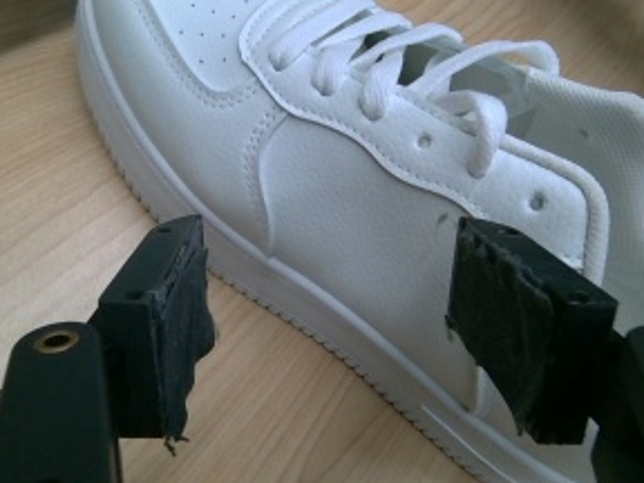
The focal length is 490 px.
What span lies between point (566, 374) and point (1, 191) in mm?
176

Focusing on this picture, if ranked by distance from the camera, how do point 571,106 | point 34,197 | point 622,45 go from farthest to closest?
point 622,45
point 34,197
point 571,106

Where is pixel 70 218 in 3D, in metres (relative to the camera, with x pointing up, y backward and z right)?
(0.008, -0.167, -0.090)

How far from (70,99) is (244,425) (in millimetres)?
142

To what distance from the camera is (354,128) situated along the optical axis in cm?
13.8

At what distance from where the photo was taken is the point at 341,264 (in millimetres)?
152

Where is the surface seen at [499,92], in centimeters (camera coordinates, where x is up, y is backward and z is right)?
(4.4, -15.0, 5.3)

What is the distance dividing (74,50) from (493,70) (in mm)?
163

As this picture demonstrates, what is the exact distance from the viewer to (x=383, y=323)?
0.15m

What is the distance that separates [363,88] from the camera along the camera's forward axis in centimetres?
13.8

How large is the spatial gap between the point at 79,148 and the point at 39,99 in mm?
26

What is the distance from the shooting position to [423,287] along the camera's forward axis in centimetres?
14.3

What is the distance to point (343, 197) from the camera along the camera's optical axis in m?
0.14

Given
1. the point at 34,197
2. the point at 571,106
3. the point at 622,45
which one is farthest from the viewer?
the point at 622,45

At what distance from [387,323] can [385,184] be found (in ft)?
0.15

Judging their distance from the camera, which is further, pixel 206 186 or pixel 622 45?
pixel 622 45

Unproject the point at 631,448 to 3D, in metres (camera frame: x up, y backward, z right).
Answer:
(-0.028, -0.069, 0.042)

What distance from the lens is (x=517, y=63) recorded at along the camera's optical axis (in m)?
0.15

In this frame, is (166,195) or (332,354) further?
(332,354)

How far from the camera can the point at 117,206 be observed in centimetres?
17.6

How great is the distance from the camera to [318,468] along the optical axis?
169 millimetres

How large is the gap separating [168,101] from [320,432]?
0.12 metres
